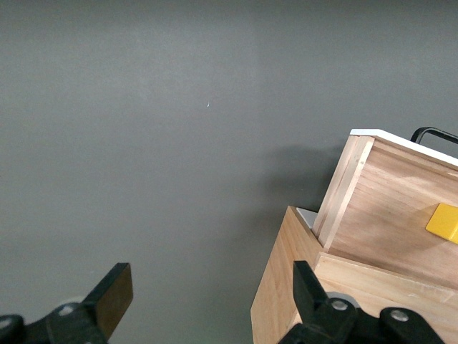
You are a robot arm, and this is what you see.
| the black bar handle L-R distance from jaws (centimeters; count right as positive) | 27.7 |
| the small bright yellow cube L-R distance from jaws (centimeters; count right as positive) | 33.6 |
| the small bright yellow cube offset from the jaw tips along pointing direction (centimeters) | 25.8 |
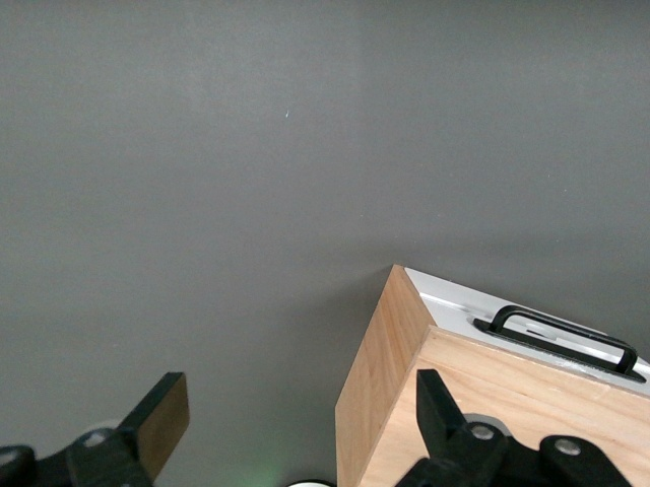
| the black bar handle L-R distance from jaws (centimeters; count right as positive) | 34.3 |
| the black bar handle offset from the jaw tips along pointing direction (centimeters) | 26.3 |
